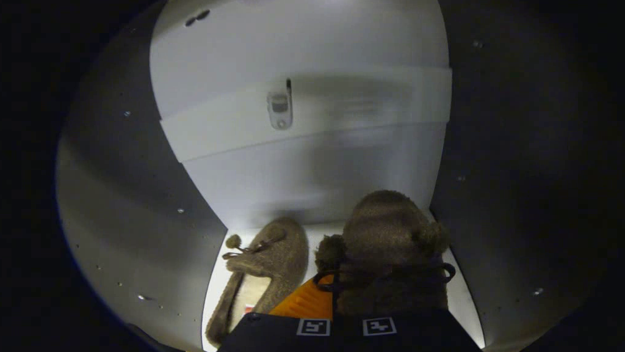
point-to-point distance pixel [242, 224]–the open shoe cabinet at [295, 46] = 12.0 inches
pixel [216, 285] / the dark side wall at [502, 199] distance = 14.3 inches
the white cabinet floor at [322, 230] vs the brown fuzzy slipper at [261, 266] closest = The brown fuzzy slipper
the small plastic fitting at [279, 110] z-depth = 7.6 inches
pixel [216, 285] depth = 9.1 inches
